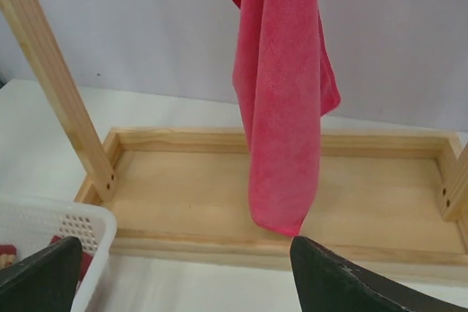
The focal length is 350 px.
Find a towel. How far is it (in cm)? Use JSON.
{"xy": [280, 94], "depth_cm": 31.2}
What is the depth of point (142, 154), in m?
0.66
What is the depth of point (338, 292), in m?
0.10
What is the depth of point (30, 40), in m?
0.38
